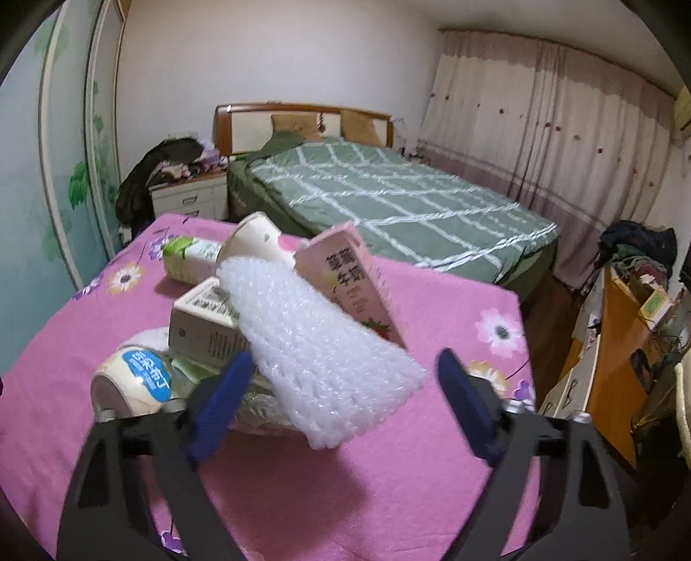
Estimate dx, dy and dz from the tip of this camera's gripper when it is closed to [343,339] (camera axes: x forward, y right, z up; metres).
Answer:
(0.006, -0.001, 0.007)

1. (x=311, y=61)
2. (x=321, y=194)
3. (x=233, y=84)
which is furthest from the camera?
(x=311, y=61)

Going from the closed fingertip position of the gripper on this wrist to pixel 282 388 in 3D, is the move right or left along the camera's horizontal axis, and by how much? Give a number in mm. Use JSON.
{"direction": "left", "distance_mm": 26}

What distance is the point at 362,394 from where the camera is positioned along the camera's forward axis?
10.7cm

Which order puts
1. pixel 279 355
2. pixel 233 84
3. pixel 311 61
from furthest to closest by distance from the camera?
pixel 311 61 → pixel 233 84 → pixel 279 355

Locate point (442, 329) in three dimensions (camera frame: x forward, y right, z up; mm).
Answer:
(287, 114, -54)

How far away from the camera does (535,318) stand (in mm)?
1603

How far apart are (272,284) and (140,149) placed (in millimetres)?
2301

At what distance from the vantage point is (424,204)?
1269mm

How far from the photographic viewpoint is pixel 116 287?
0.919 ft

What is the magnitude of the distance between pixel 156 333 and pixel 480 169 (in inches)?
125.47

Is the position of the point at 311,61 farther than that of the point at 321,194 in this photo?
Yes

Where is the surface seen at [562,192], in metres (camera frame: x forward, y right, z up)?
(1.833, 2.159, 0.887)

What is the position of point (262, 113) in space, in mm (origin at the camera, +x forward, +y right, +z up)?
(1843, -678, 1435)

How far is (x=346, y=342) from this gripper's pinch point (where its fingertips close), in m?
0.007

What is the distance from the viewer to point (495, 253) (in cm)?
85.9

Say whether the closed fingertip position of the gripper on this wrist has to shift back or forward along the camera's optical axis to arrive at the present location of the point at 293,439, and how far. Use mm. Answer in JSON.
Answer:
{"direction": "forward", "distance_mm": 49}

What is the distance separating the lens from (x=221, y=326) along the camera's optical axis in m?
0.136

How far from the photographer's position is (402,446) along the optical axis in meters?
0.180

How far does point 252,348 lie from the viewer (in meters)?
0.124

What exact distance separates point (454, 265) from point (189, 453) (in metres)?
0.795

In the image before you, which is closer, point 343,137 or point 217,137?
point 217,137

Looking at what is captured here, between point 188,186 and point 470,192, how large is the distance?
2018mm

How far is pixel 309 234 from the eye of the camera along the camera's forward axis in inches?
38.20

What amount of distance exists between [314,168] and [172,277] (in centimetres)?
156.2

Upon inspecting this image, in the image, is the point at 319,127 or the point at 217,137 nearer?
the point at 217,137

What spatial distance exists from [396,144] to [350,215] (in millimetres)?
2449
